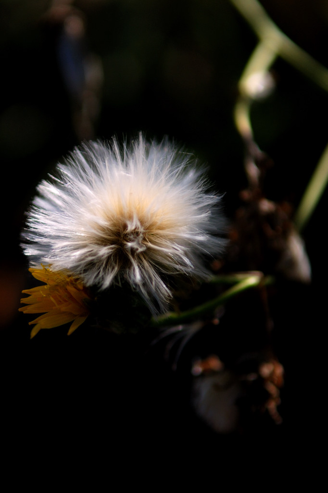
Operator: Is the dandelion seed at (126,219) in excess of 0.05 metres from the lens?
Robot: Yes
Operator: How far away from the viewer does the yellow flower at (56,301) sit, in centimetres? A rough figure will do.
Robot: 7 centimetres
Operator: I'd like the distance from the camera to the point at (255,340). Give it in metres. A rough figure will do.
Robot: 0.10 metres
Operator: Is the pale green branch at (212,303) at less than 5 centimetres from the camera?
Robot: No
